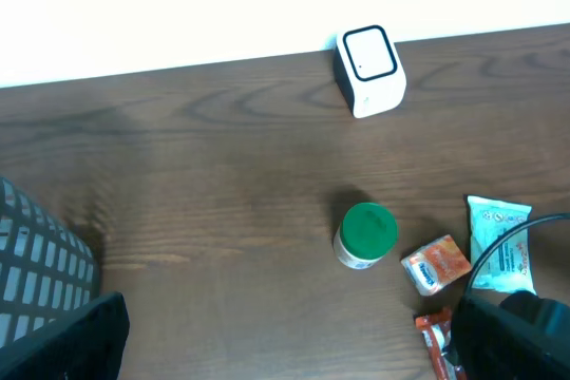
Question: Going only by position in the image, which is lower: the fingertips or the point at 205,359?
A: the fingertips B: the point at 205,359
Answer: B: the point at 205,359

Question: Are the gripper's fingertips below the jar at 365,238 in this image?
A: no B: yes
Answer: B: yes

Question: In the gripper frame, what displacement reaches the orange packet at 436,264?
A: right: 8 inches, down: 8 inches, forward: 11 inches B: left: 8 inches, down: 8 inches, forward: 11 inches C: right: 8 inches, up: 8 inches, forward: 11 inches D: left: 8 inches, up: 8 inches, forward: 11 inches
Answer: A: right: 8 inches, down: 8 inches, forward: 11 inches

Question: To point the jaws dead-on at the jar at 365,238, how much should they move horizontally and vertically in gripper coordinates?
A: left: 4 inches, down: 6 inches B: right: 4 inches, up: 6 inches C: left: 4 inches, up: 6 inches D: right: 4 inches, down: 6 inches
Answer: D: right: 4 inches, down: 6 inches

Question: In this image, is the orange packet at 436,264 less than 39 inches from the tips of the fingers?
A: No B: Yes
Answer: B: Yes

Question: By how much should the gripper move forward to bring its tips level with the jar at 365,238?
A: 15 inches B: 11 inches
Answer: B: 11 inches

